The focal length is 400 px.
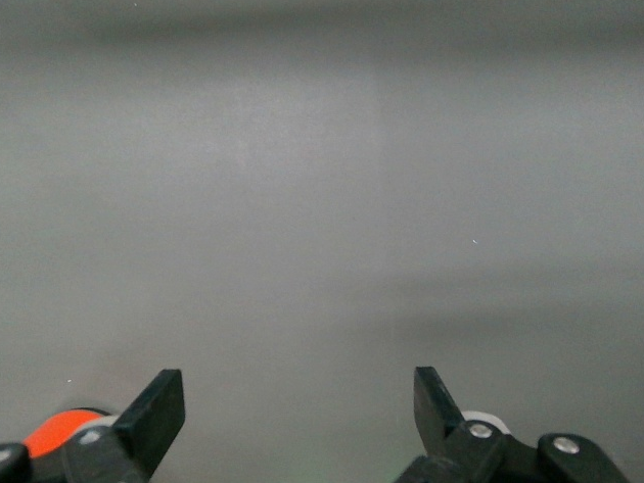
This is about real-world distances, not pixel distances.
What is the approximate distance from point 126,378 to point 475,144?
2.262ft

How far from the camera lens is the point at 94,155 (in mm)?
625

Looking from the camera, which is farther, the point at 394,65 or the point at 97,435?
the point at 394,65

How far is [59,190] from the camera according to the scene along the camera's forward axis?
2.089 ft

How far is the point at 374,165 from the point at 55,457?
54.7 centimetres

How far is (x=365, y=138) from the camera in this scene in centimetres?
59.9

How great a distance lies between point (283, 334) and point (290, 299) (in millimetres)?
61

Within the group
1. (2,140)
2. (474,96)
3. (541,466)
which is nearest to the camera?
(541,466)

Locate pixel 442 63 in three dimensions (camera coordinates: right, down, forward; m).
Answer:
(0.176, -0.260, 0.577)

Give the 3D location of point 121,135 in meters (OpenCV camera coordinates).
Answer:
(-0.314, -0.166, 0.618)

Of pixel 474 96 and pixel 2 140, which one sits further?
pixel 2 140

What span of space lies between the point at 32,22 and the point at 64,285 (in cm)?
40.9

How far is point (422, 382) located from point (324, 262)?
19.06 inches

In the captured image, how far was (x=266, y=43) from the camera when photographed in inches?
23.11

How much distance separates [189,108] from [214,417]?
20.18 inches

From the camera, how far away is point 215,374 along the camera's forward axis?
66.8 cm

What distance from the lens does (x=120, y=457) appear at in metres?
0.094

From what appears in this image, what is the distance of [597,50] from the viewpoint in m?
0.563

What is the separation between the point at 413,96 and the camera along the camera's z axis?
58.6 cm

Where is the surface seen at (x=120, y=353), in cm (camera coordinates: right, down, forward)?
(-34.4, 19.2, 67.2)

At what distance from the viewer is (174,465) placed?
0.698 metres

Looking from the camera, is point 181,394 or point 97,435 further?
point 181,394

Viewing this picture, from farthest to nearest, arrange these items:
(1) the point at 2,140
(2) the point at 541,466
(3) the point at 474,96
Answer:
1. (1) the point at 2,140
2. (3) the point at 474,96
3. (2) the point at 541,466
